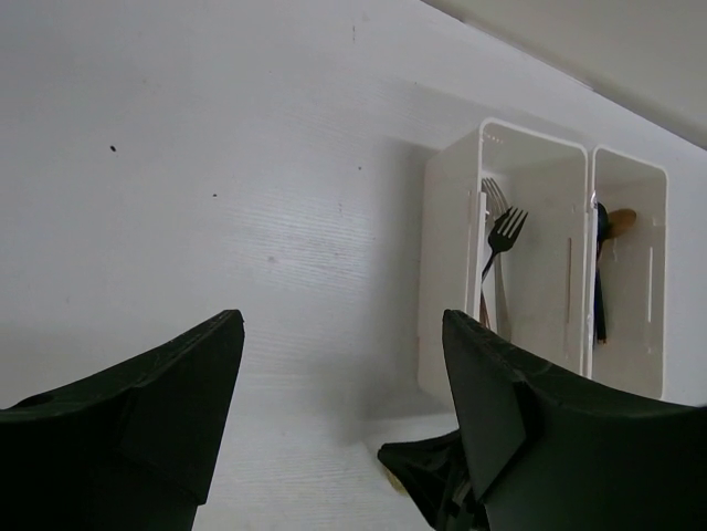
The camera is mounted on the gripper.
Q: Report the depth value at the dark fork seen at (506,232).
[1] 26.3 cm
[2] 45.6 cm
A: 2
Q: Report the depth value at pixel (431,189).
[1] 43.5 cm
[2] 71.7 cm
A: 1
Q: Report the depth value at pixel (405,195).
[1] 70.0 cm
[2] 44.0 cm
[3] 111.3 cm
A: 2
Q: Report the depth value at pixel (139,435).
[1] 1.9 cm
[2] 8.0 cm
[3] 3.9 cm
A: 2
